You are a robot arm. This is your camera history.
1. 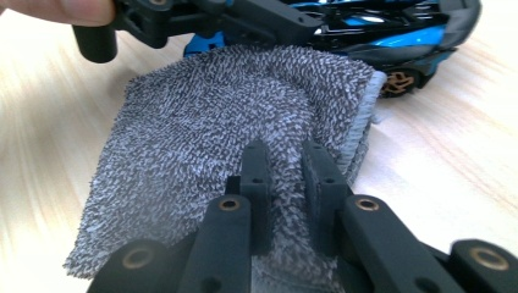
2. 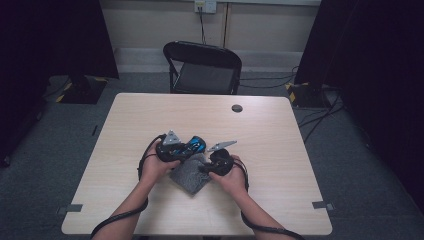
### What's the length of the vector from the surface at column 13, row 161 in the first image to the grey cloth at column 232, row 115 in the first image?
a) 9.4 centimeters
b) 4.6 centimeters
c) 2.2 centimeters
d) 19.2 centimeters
d

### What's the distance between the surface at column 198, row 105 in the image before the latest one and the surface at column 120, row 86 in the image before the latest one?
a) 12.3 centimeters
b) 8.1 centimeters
a

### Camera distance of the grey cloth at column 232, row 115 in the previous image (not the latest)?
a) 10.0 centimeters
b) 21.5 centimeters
a

